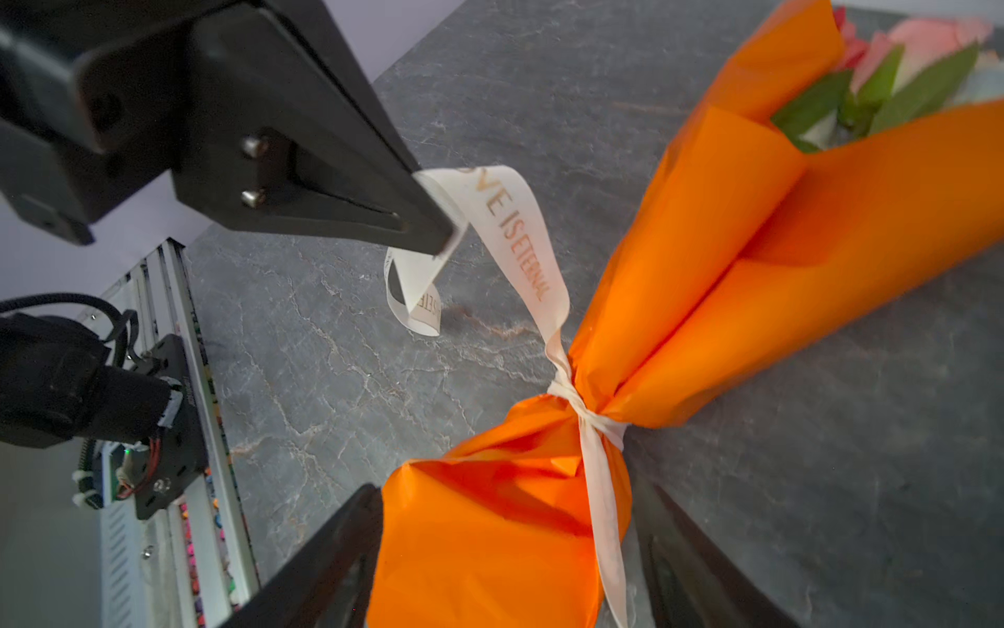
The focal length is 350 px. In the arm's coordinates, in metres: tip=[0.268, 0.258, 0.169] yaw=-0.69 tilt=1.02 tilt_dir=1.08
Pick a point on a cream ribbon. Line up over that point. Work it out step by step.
Cream ribbon: pixel (486, 197)
Where the gripper would land: (573, 511)
Error right in the image ~ 0.002 m
Error up in the image ~ 0.084 m
Image right, in the arm's axes = (cos(yaw), sin(yaw)) = (cos(-0.69), sin(-0.69)) = (0.771, -0.637)
Image up, in the arm's axes = (-sin(yaw), cos(yaw)) = (0.637, 0.771)
Move = error right * image right + error up * image up = 0.002 * (0.771, -0.637) + 0.084 * (0.637, 0.771) = (0.055, 0.063) m
Goal = tip + move = (0.268, 0.258) + (0.055, 0.063) = (0.323, 0.321) m
Length of the move = sqrt(0.055**2 + 0.063**2) = 0.084 m
Lined up before moving (within 0.02 m)? 0.084 >= 0.02, so no
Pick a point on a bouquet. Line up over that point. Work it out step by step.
Bouquet: pixel (510, 517)
Where the gripper would land: (573, 511)
Error right in the image ~ -0.029 m
Error up in the image ~ -0.004 m
Image right, in the arm's axes = (cos(yaw), sin(yaw)) = (cos(-0.69), sin(-0.69)) = (0.771, -0.637)
Image up, in the arm's axes = (-sin(yaw), cos(yaw)) = (0.637, 0.771)
Move = error right * image right + error up * image up = -0.029 * (0.771, -0.637) + (-0.004) * (0.637, 0.771) = (-0.025, 0.015) m
Goal = tip + move = (0.268, 0.258) + (-0.025, 0.015) = (0.243, 0.273) m
Length of the move = sqrt((-0.025)**2 + 0.015**2) = 0.029 m
Lined up before moving (within 0.02 m)? 0.029 >= 0.02, so no
